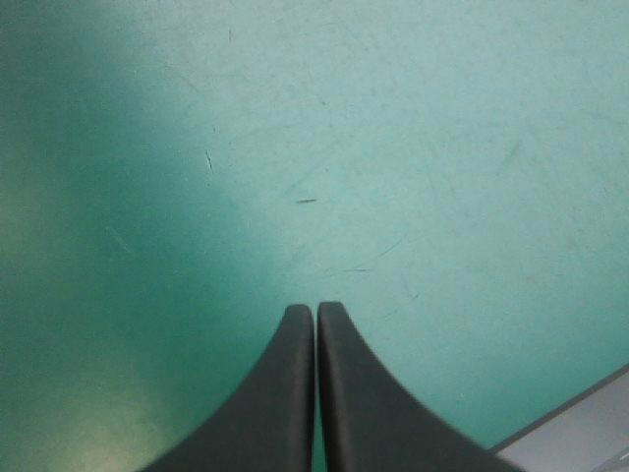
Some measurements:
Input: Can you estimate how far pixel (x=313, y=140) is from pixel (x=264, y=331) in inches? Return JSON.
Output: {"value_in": 3.7}
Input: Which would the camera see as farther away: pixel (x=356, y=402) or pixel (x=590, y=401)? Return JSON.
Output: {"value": "pixel (x=590, y=401)"}
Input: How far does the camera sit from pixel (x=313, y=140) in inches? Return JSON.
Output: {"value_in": 9.4}
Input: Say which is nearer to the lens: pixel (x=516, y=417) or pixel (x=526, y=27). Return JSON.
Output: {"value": "pixel (x=516, y=417)"}
